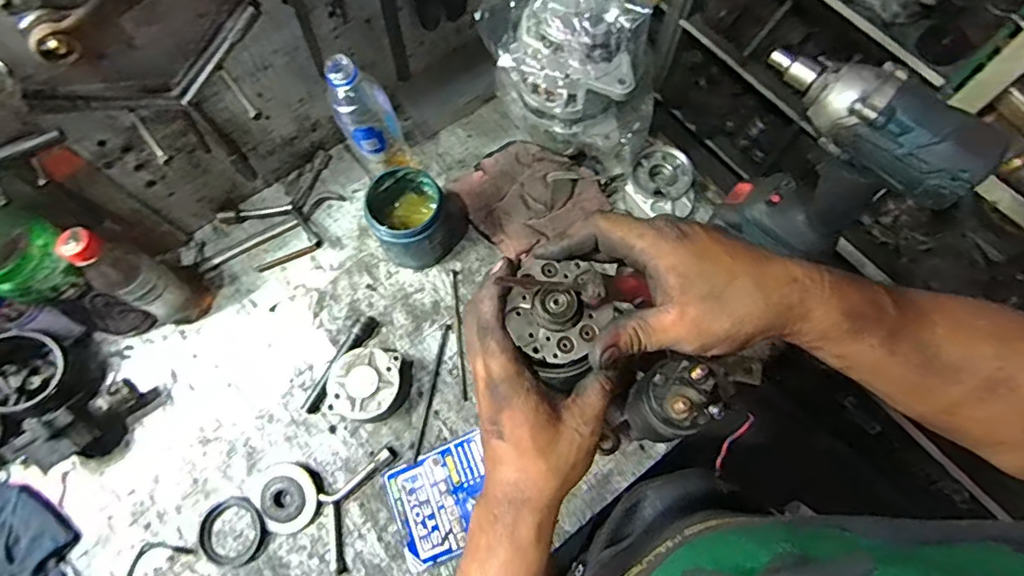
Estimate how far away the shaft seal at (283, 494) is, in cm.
59.8
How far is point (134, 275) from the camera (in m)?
0.57
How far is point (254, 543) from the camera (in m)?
0.59
